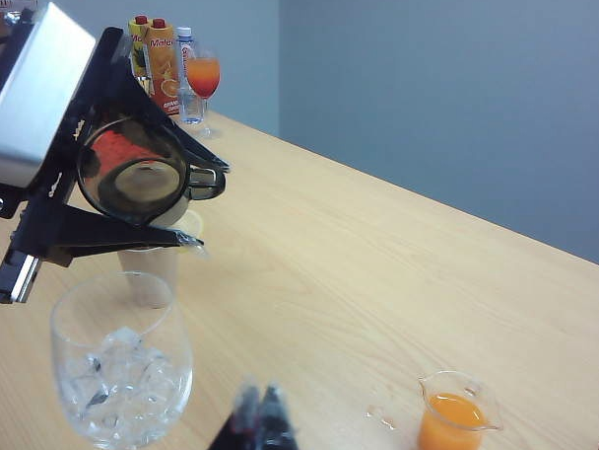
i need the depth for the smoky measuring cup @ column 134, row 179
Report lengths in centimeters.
It's 26.1 centimeters away.
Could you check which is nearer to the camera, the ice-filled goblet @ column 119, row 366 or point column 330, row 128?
It looks like the ice-filled goblet @ column 119, row 366 is nearer.
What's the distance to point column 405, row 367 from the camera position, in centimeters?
That's 47.7 centimeters.
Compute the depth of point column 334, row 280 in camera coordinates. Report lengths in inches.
I'd say 23.9 inches.
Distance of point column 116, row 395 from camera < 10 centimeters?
no
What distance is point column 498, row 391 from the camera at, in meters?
Its depth is about 0.454 meters.
